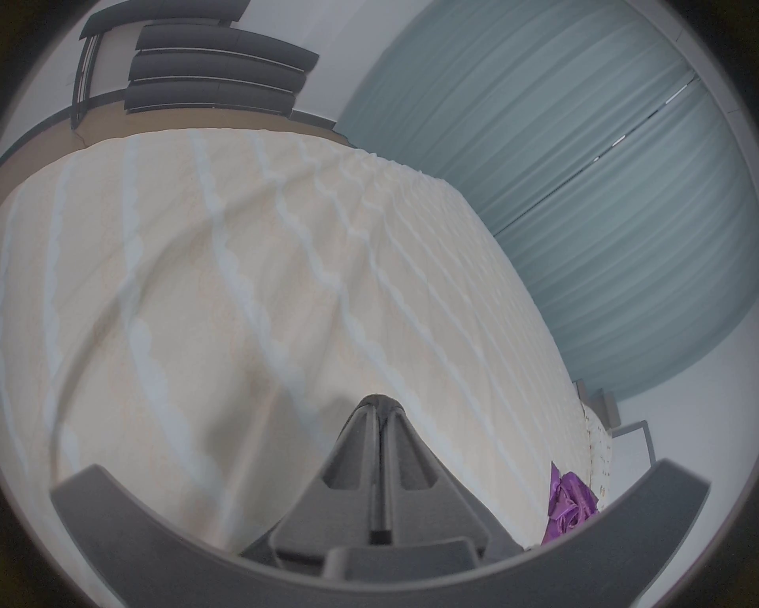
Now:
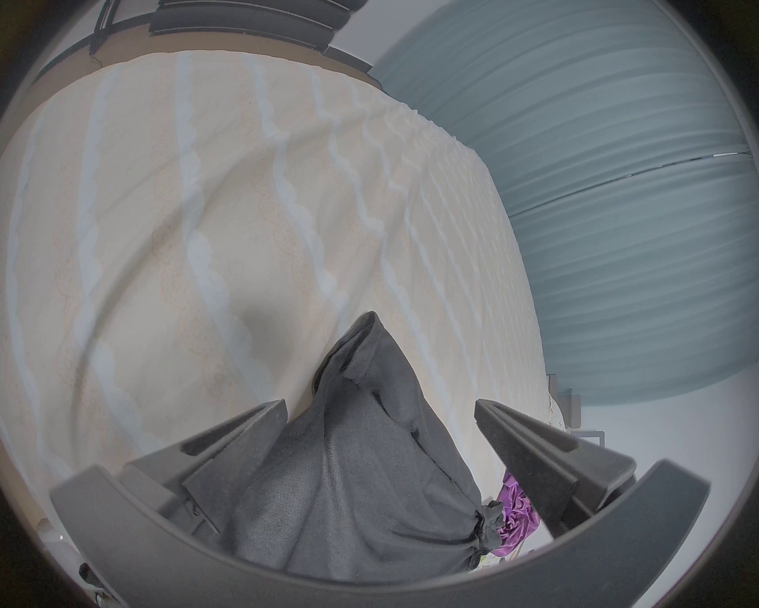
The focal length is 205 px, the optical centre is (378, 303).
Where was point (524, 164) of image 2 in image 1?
[495, 181]
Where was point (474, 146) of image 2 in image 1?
[445, 176]
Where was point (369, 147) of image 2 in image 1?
[320, 199]
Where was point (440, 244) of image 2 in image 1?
[418, 282]
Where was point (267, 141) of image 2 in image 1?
[204, 213]
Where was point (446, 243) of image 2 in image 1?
[424, 279]
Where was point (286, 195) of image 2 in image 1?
[224, 266]
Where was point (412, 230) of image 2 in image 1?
[380, 274]
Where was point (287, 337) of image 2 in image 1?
[232, 424]
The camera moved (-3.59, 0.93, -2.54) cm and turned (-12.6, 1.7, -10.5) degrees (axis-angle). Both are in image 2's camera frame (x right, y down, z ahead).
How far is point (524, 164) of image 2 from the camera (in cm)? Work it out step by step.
Same point in image 1: (495, 181)
Lens distortion: too large to triangulate
Depth: about 92.8 cm
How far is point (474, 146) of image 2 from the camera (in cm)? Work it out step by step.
Same point in image 1: (445, 176)
Lens distortion: too large to triangulate
Depth: about 106.3 cm
